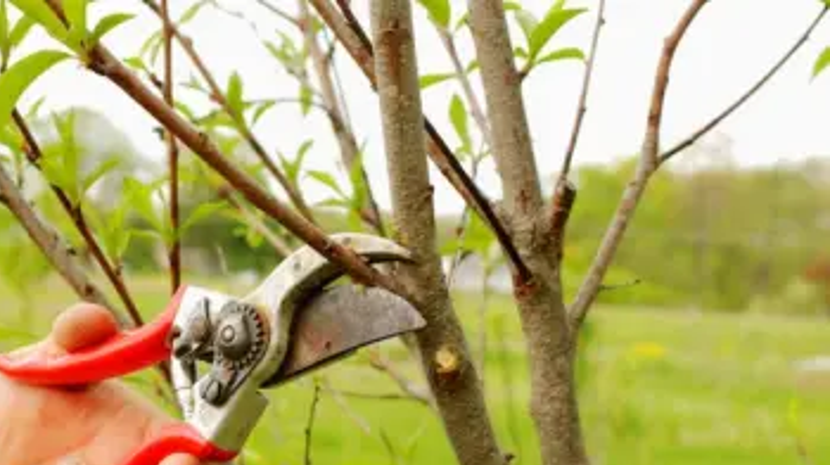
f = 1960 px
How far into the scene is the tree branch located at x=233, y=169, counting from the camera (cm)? around 74 cm
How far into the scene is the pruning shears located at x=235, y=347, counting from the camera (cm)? around 90 cm
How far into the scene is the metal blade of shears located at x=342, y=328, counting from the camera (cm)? around 88 cm
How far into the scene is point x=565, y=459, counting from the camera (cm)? around 90 cm
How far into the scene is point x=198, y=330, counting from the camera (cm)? around 93 cm
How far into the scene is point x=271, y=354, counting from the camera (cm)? around 90 cm
